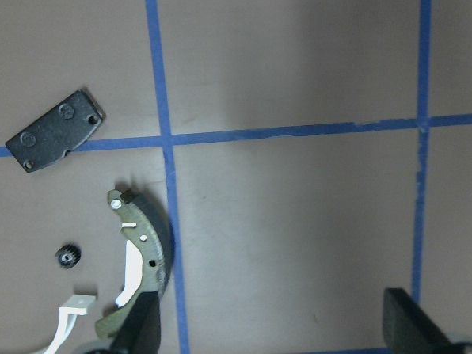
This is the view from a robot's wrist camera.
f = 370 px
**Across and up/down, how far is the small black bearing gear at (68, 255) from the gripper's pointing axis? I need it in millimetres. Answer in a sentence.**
It's 185 mm left and 55 mm down.

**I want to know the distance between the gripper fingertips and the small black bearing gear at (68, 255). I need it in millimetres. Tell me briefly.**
Approximately 280 mm.

